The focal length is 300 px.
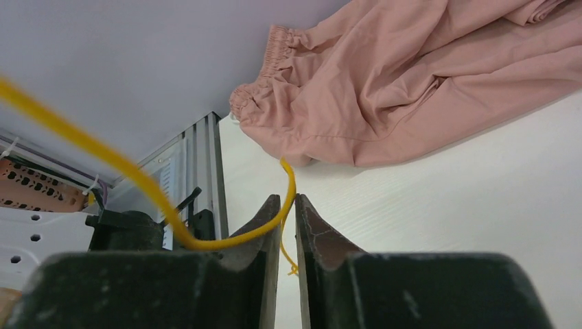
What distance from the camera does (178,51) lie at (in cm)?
46.5

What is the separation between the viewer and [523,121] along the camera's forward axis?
0.870 ft

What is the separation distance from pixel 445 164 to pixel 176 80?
429 mm

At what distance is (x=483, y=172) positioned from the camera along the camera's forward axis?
26.2 centimetres

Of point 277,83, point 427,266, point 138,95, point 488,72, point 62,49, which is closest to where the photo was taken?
point 427,266

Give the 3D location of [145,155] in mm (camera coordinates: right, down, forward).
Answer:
(-297, -21, 607)

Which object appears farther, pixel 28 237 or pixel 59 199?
pixel 59 199

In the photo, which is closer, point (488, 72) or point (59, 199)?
point (488, 72)

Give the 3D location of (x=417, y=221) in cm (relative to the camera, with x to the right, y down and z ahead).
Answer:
(11.8, 5.2, 27.2)

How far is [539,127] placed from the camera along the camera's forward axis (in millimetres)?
256

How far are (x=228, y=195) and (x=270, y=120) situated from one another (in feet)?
0.407

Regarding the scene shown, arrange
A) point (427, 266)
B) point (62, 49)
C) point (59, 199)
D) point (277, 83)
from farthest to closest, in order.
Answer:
1. point (59, 199)
2. point (62, 49)
3. point (277, 83)
4. point (427, 266)

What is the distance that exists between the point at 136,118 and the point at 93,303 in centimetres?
57.8

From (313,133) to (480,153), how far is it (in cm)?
15.8

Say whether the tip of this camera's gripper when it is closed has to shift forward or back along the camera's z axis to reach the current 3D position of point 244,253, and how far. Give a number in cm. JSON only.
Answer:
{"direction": "back", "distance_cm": 7.2}

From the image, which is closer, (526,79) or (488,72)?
(526,79)

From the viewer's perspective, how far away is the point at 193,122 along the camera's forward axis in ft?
1.876

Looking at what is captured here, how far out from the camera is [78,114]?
508 millimetres

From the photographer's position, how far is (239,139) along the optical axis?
0.474 meters

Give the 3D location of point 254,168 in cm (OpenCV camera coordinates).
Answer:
(-5.0, 0.5, 42.3)

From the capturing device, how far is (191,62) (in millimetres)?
482

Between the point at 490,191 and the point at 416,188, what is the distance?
60 mm

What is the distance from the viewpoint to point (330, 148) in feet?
1.024

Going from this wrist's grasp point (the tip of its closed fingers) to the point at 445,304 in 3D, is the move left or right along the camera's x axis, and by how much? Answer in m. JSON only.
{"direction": "right", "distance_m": 0.018}

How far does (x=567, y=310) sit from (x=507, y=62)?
31.6 centimetres

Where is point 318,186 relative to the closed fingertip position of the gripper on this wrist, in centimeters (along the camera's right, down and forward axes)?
(3.5, 0.8, 20.0)

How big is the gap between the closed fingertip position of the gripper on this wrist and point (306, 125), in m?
0.187
